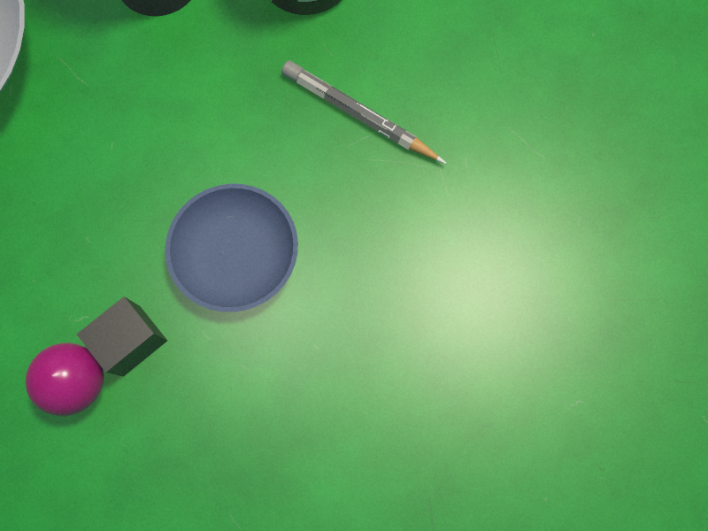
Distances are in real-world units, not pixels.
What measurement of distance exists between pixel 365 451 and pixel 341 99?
0.747ft

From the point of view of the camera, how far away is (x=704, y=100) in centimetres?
48.3

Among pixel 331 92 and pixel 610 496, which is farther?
pixel 331 92

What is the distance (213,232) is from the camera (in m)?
0.456

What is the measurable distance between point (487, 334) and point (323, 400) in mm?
110

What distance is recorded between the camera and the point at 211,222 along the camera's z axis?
45.7cm

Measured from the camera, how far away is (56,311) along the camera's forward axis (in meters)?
0.448

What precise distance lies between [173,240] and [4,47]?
180 mm

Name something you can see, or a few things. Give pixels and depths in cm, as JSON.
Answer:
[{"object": "ball", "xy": [64, 380], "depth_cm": 39.8}, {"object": "bowl", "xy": [231, 248], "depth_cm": 45.4}]

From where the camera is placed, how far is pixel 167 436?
0.431m

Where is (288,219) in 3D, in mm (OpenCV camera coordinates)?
(-41, -28, 443)

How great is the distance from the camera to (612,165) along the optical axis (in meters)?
0.472

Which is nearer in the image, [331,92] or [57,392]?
[57,392]

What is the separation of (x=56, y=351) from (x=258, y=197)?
0.150 m

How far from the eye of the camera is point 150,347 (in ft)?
1.411

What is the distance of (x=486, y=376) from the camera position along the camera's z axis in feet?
1.443

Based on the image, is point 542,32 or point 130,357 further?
point 542,32

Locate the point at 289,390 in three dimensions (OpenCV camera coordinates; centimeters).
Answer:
(-4.0, 7.7, 43.7)
